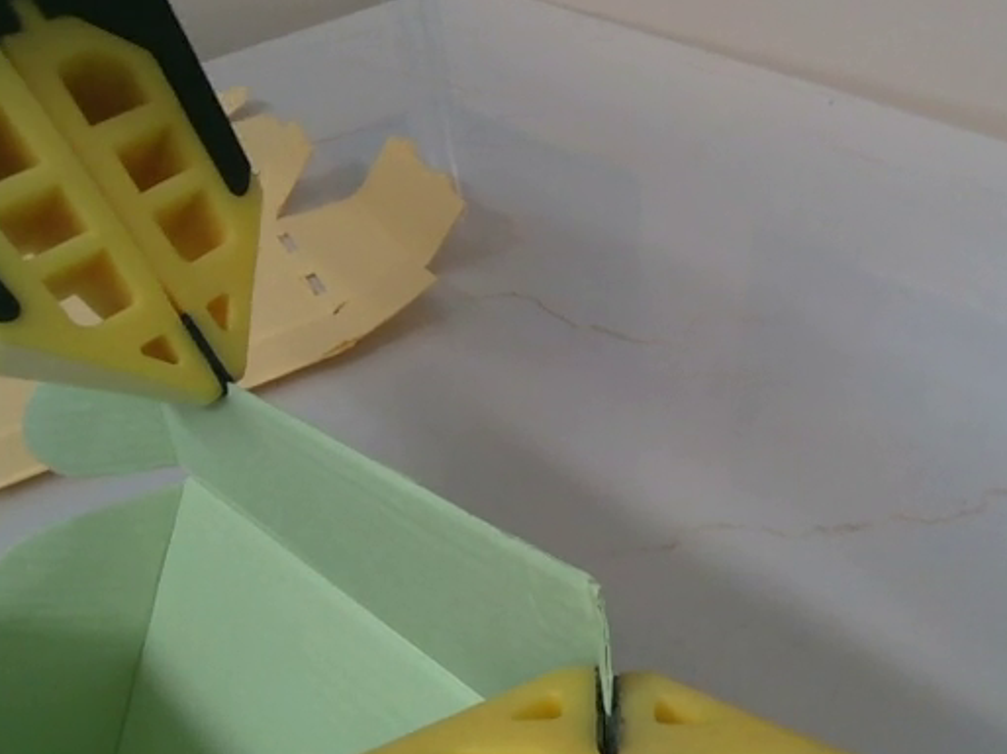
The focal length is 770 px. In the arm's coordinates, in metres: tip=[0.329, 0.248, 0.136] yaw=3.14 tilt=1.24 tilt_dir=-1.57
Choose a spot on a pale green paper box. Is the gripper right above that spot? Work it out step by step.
Pale green paper box: at (238, 629)
Where the gripper would land: (612, 710)
Offset right in the picture ≈ -0.086 m
Offset up in the picture ≈ 0.048 m
Picture right, in the arm's axes = (cos(yaw), sin(yaw)) = (cos(3.14), sin(3.14)) = (-1.000, 0.002)
Picture up, in the arm's axes = (-sin(yaw), cos(yaw)) = (-0.002, -1.000)
Move = offset right · picture right + offset up · picture up = -0.086 · (-1.000, 0.002) + 0.048 · (-0.002, -1.000) = (0.086, -0.048) m
Goal = tip + move = (0.329, 0.248) + (0.086, -0.048) = (0.415, 0.200) m
Length of the move = √(0.086² + (-0.048)²) = 0.098 m
Lined up (within 0.02 m)? 0.098 ≥ 0.02, so no
